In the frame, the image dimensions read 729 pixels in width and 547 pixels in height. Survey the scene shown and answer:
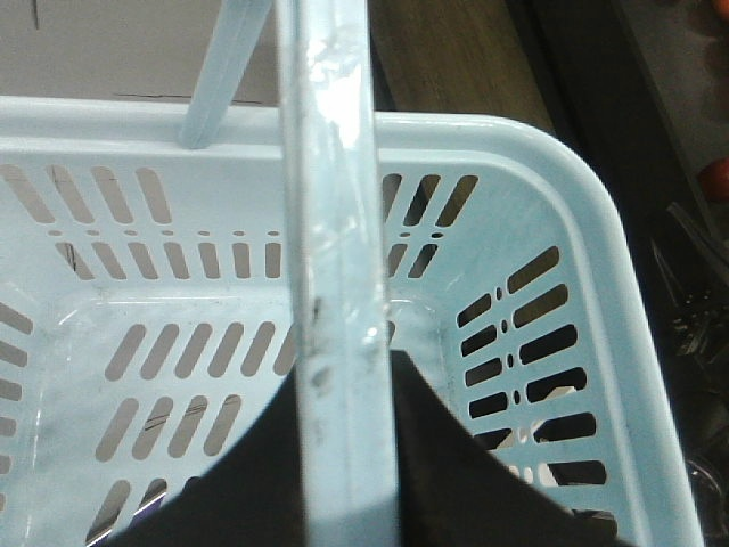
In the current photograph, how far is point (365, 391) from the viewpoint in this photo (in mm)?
84

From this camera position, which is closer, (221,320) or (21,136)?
(21,136)

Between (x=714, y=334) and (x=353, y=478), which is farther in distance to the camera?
(x=714, y=334)

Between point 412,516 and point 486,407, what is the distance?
231mm

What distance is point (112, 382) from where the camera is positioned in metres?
0.302

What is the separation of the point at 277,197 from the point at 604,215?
0.128 m

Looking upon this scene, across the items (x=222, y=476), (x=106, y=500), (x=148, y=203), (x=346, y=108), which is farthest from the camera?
(x=106, y=500)

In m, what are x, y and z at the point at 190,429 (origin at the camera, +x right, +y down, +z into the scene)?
(-0.084, 0.094, 0.298)

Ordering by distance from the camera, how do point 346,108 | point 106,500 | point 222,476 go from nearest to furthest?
point 222,476, point 346,108, point 106,500

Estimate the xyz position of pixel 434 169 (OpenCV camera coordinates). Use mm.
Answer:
(33, -32, 222)

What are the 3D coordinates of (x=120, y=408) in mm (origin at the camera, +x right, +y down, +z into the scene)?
(-121, 83, 298)

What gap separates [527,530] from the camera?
60 mm

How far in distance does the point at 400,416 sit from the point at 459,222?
0.634ft

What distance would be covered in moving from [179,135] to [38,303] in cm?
15.1

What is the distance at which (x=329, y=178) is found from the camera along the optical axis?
9.0cm

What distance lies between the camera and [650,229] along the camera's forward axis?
37.5 cm

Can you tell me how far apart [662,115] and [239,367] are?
2.709 feet

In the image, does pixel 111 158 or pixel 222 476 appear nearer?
pixel 222 476

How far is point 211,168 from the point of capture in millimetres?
215

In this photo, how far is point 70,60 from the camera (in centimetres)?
119.7

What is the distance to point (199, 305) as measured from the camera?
321 mm

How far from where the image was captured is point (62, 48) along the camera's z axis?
47.13 inches

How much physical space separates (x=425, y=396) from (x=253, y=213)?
171 millimetres
